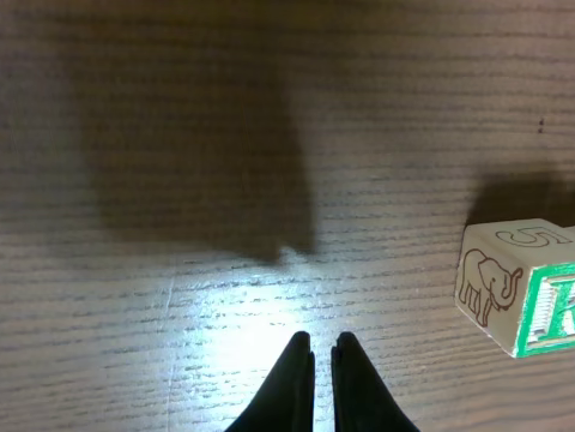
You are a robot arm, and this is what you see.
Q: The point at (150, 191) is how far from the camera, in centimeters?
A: 10.2 centimeters
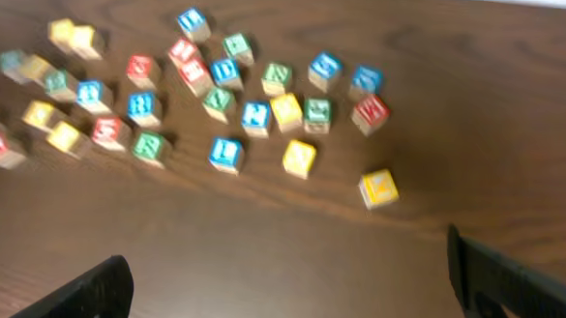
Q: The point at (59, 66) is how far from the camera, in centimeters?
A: 45.9 centimeters
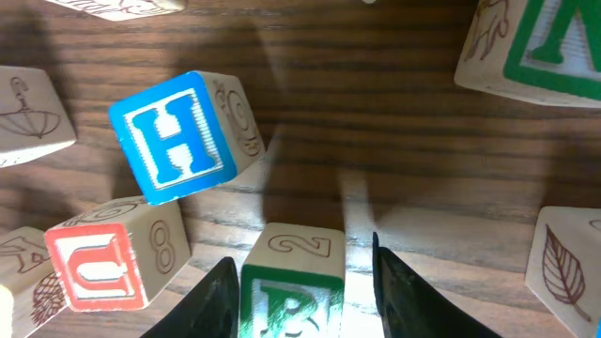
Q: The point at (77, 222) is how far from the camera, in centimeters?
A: 10.0 centimeters
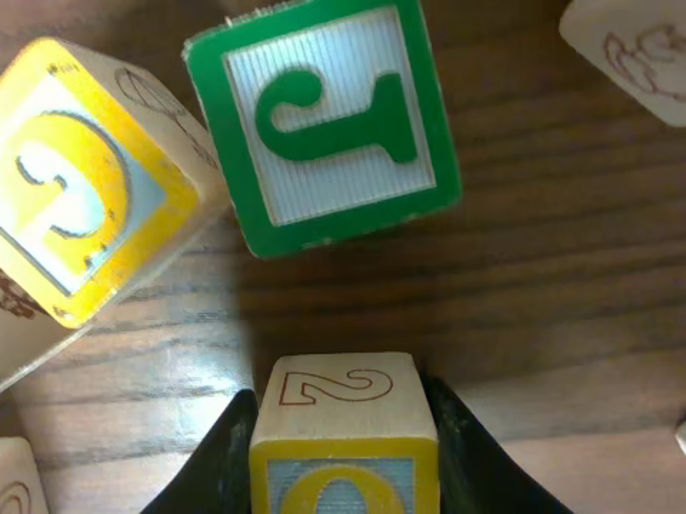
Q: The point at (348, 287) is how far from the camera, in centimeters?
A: 9.6 centimeters
